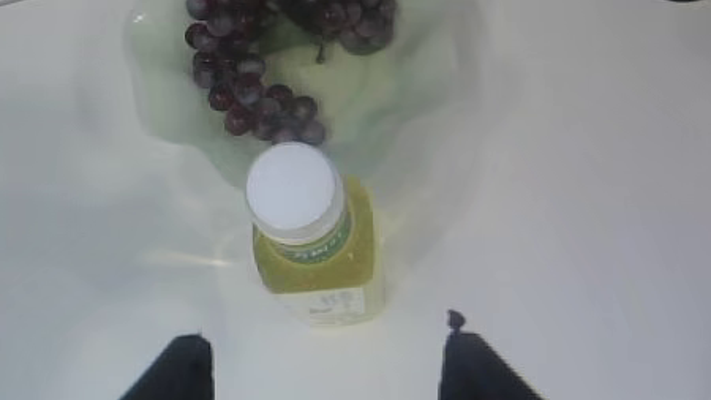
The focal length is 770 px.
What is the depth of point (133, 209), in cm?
54.8
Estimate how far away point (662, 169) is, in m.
0.51
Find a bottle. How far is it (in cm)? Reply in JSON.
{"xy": [315, 236], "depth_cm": 32.5}
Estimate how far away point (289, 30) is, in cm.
54.6
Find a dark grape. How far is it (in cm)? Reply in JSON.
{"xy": [237, 117], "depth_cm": 52.8}
